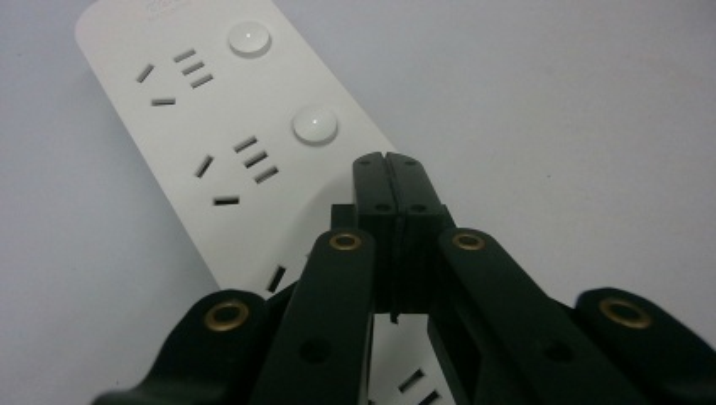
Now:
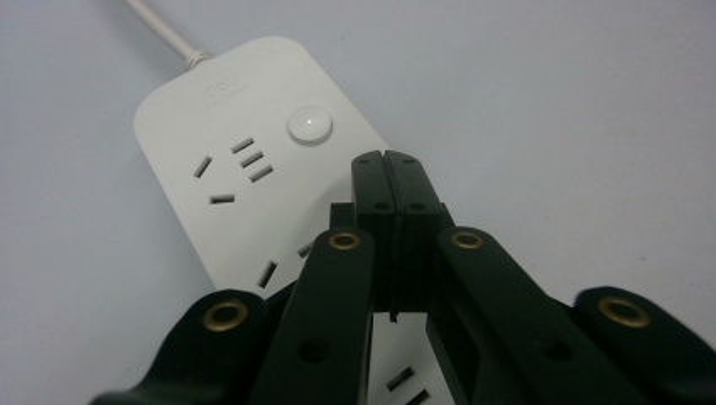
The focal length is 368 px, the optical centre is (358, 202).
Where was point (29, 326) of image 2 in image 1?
out of view
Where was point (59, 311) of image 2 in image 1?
[3, 217]
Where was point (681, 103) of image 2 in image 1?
[595, 47]
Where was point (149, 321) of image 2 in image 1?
[96, 226]
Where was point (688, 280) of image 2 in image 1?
[586, 193]
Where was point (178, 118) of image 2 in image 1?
[120, 29]
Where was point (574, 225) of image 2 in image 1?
[495, 147]
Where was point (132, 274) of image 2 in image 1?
[78, 184]
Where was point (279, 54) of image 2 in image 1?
out of view
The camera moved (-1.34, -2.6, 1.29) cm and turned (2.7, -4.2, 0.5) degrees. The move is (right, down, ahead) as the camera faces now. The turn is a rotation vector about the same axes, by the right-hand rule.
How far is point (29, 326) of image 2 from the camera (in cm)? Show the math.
In image 1: out of view, so can't triangulate
Depth: about 12.9 cm
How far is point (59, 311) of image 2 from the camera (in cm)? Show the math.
In image 1: (3, 217)
Lens distortion: small
Corrected for the turn = (3, 217) rotated by (-2.7, 4.2, -0.5) degrees = (51, 236)
Disparity in y = 236 - 311 = -75 px
Pixels from centre = 236 - 202 = 34 px
Depth = (focal length * move down - pixels from centre * move ahead) / disparity = (368 * (-2.6) - 34 * 1.29) / (-75) = (-956.8 - 43.86) / (-75) = -1000.66 / (-75) = 13.3 cm
